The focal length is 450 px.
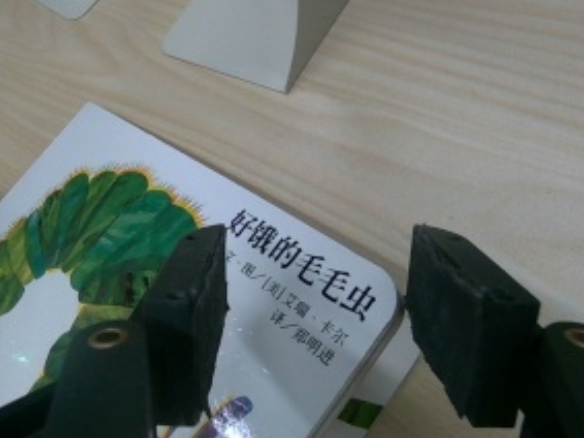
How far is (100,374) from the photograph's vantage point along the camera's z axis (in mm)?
59

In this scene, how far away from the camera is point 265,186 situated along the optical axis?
18.6 centimetres

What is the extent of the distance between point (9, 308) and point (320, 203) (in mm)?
146

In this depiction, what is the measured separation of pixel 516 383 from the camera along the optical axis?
0.07 meters

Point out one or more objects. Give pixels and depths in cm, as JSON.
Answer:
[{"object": "book", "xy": [79, 238], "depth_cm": 19.7}]

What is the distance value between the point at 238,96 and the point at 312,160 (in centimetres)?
5.2

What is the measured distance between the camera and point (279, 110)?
0.20m

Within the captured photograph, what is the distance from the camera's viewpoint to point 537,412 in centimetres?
6.8

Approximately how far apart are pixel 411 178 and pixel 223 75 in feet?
0.34

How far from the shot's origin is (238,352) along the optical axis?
151mm

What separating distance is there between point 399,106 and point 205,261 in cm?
12.8

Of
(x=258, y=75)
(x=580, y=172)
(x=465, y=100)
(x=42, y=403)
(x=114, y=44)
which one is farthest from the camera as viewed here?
(x=114, y=44)

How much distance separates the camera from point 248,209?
176 millimetres

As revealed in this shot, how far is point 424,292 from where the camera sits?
0.307 ft

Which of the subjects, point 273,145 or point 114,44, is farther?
point 114,44

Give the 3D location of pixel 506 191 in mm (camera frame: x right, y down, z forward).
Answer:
(76, -10, 161)

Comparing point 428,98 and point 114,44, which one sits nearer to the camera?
point 428,98

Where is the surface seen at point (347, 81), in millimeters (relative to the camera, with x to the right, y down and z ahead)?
(24, -59, 195)
